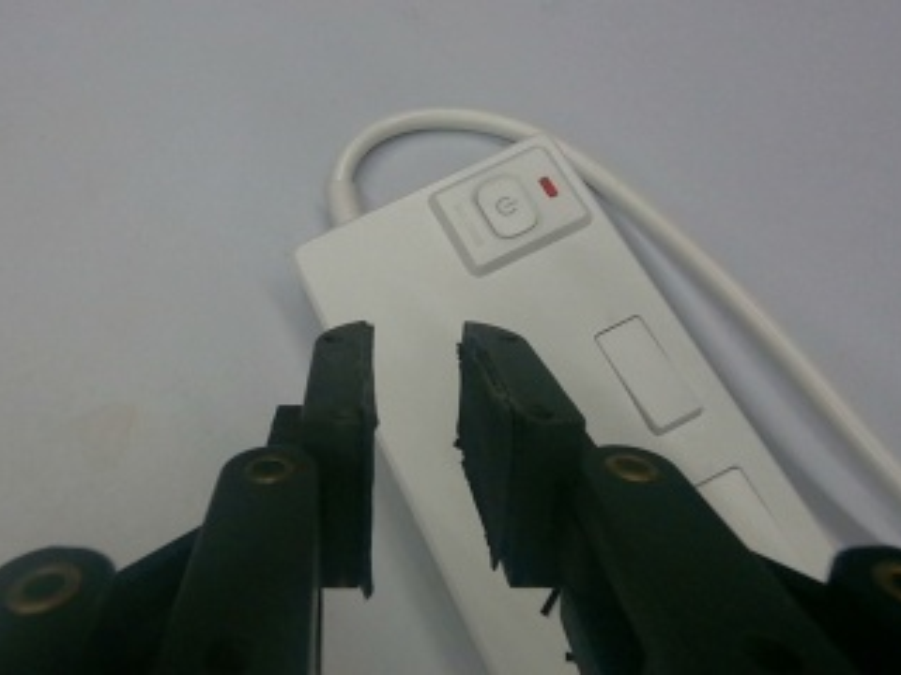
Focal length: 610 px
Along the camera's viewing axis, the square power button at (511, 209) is 172 mm out.
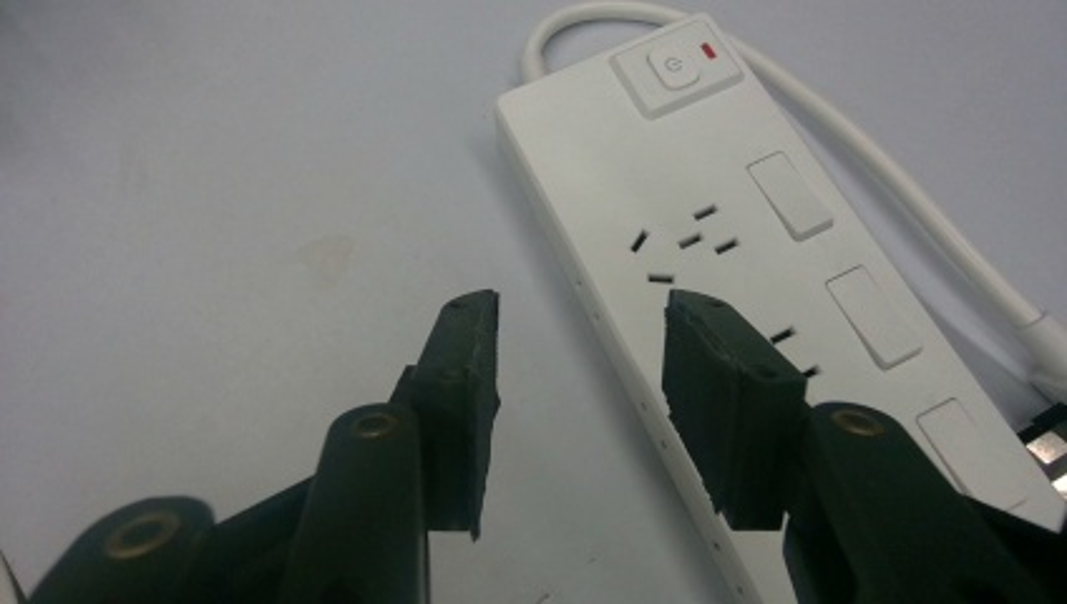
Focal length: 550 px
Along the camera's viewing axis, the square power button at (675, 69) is 184 mm out.
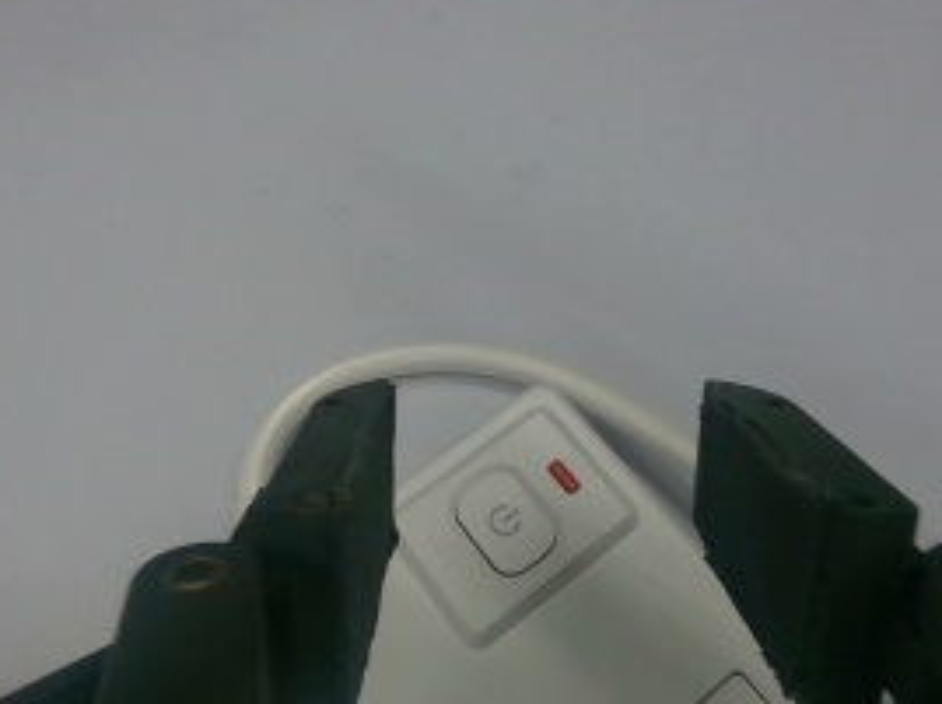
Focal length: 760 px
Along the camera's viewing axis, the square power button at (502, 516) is 136 mm out.
